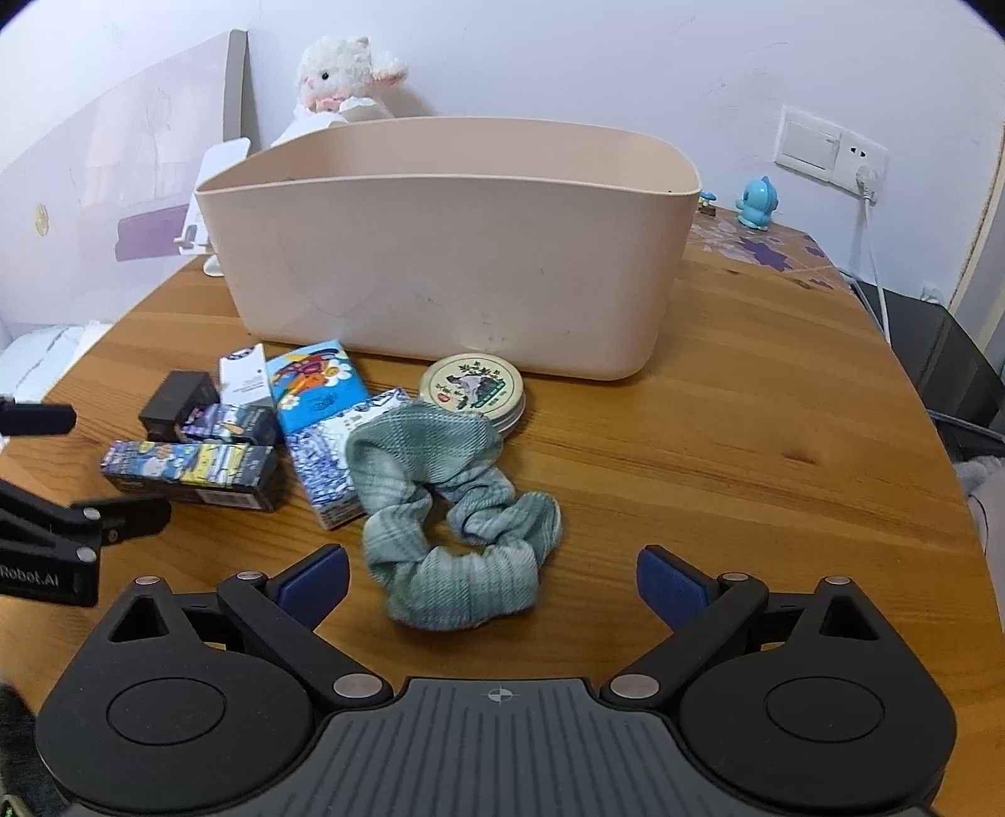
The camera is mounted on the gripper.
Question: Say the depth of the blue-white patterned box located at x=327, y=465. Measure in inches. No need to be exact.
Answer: 8 inches

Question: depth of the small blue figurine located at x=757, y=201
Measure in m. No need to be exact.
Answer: 0.46 metres

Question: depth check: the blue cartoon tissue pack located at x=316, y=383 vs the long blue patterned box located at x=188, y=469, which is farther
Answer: the blue cartoon tissue pack

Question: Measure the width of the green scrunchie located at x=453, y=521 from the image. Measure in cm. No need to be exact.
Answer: 7 centimetres

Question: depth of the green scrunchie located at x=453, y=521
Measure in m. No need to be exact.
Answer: 0.18 metres

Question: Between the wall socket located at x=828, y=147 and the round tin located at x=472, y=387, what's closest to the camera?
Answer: the round tin

